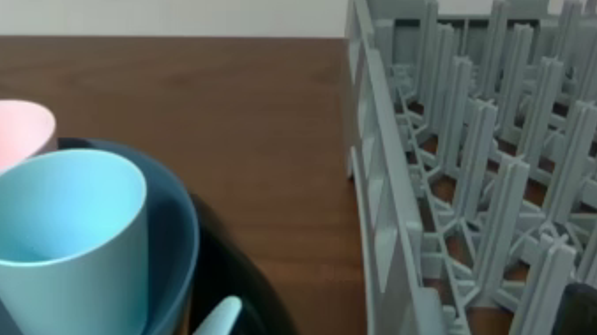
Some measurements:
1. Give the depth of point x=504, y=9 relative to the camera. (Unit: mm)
about 422 mm
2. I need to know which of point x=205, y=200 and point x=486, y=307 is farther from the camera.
point x=205, y=200
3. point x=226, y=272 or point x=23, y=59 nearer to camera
point x=226, y=272
